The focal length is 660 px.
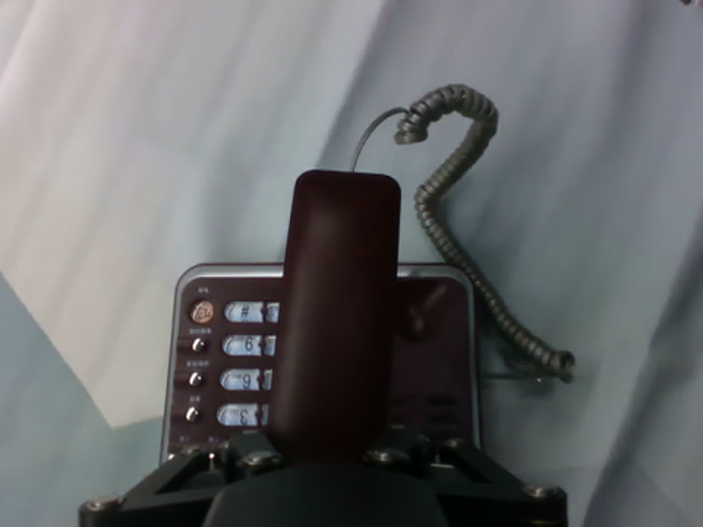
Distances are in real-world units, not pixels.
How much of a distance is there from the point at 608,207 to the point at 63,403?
0.339 m

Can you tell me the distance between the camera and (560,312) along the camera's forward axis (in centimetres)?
38.1

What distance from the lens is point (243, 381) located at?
34.9cm

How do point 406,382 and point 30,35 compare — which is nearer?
point 406,382

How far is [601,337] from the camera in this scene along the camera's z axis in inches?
14.90

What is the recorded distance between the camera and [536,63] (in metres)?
0.394

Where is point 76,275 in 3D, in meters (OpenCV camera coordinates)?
(-0.166, 0.008, 0.397)

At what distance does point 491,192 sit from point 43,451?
1.001 feet

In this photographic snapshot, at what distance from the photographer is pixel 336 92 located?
1.306ft

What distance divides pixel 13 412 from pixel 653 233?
388mm

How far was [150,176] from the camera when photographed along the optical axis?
1.312 feet

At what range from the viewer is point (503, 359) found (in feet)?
1.237

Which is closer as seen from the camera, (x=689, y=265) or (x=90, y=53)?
(x=689, y=265)

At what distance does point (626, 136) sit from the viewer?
38.8cm

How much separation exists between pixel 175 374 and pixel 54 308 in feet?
0.332

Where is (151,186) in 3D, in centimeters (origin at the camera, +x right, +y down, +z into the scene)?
(-12.2, -4.7, 39.9)

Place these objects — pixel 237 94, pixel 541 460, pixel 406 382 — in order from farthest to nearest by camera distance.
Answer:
pixel 237 94
pixel 541 460
pixel 406 382

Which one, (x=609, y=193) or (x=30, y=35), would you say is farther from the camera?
(x=30, y=35)

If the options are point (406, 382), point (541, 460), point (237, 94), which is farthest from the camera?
point (237, 94)

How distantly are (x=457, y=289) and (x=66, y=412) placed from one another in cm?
24.0

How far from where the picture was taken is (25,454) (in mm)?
390

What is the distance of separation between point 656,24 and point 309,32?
20.5 centimetres

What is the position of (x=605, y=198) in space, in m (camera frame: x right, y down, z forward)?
(0.146, -0.038, 0.386)
